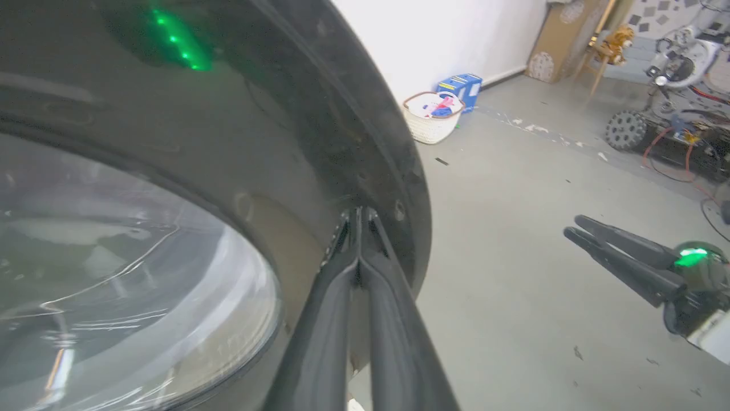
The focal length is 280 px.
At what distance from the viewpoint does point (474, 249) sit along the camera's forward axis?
0.886 metres

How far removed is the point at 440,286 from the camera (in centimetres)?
78.2

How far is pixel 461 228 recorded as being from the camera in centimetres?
95.8

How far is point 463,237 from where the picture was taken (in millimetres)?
925

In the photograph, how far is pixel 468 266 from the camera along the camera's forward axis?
837 mm
